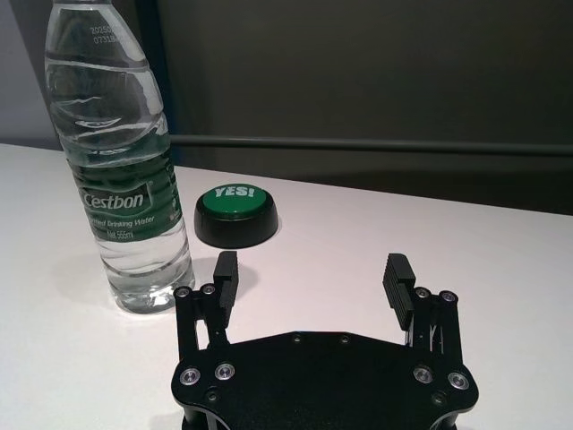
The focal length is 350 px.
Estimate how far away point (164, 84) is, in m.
0.911
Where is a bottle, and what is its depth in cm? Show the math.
Pixel: (117, 179)
Endpoints: (69, 166), (169, 139)
Size in pixels = √((169 − 69)² + (166 − 139)²) = 104 px
Physical size ≈ 6.0 cm
Distance from the camera = focal length × physical size / size in pixels = 350 × 6.0 / 104 = 20.2 cm
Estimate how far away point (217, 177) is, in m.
0.484
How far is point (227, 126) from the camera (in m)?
0.930
